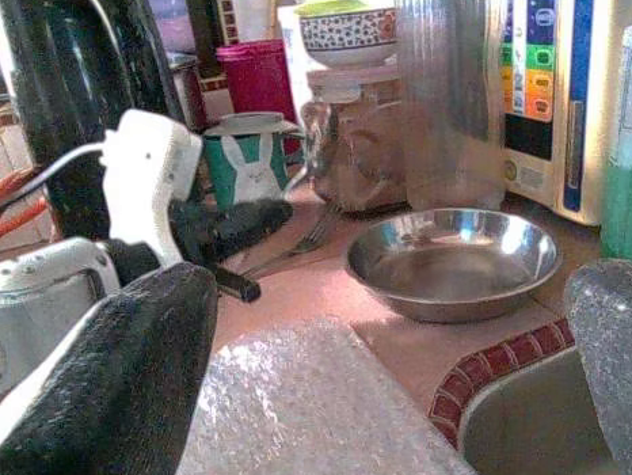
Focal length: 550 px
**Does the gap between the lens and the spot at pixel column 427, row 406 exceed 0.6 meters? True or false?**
false

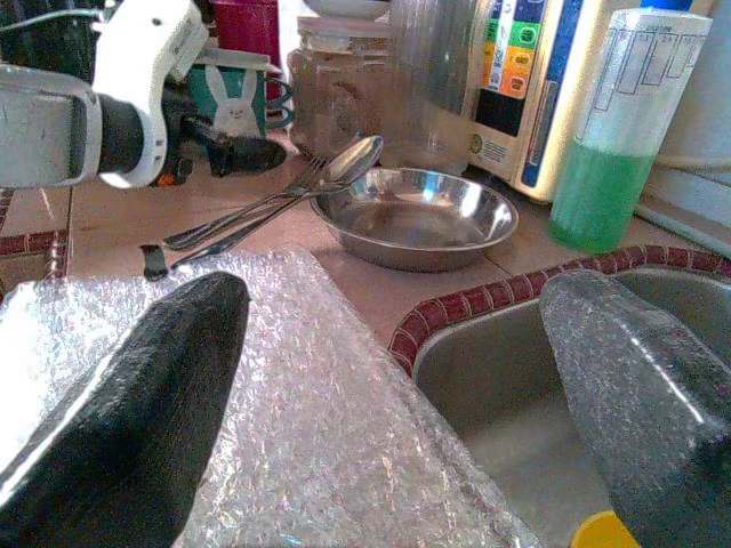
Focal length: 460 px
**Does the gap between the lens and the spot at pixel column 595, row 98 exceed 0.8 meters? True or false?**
false

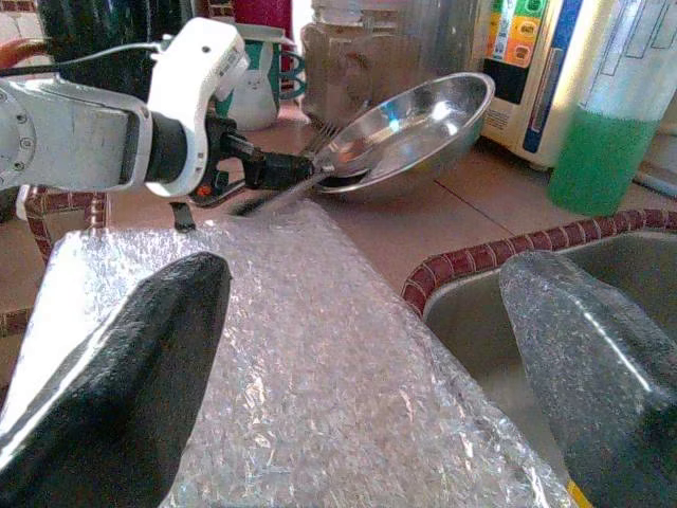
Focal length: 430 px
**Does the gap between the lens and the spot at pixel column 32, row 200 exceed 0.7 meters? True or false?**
false

